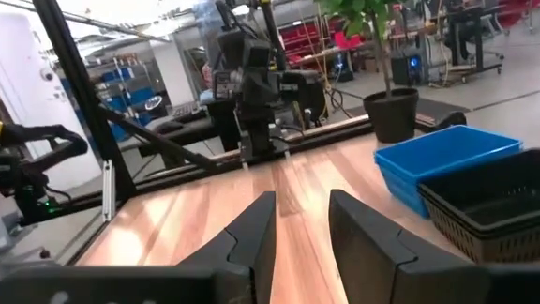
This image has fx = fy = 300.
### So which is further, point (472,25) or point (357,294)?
point (472,25)

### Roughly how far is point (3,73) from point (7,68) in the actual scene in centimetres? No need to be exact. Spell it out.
five centimetres

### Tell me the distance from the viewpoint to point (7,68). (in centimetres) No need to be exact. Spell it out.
two hundred forty-three centimetres

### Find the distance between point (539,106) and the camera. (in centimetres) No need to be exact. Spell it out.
two hundred twenty-five centimetres

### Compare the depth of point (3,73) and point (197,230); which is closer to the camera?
point (197,230)

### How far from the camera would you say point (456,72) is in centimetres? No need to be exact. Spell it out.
three hundred twenty-nine centimetres

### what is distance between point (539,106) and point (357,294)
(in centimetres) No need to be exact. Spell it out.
two hundred ninety-eight centimetres

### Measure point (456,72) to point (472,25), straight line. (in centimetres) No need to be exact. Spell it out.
fifty-five centimetres

